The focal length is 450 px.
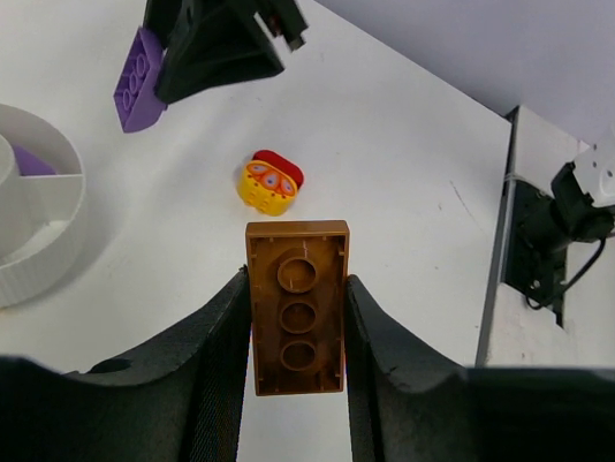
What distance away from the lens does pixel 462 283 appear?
0.561 meters

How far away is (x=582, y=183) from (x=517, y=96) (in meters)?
0.343

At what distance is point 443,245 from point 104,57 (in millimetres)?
477

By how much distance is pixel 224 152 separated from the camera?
0.527 meters

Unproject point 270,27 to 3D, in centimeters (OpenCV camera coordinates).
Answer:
(-2.0, -11.2, 24.5)

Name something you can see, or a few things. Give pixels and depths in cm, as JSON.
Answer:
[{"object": "orange-brown brick", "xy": [297, 305], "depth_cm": 15.0}]

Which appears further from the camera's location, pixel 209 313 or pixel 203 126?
pixel 203 126

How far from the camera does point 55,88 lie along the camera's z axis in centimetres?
48.9

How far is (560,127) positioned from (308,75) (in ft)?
1.622

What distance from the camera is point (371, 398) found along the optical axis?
7.5 cm

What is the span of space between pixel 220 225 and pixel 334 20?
0.446 metres

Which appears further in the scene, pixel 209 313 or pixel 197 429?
pixel 209 313

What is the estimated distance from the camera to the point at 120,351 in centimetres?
38.8

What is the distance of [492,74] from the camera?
78.0 centimetres

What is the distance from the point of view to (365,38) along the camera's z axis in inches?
29.20

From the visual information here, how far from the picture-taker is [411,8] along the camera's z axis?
743 mm

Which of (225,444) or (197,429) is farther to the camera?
(225,444)

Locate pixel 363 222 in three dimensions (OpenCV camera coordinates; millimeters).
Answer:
(69, -10, 552)
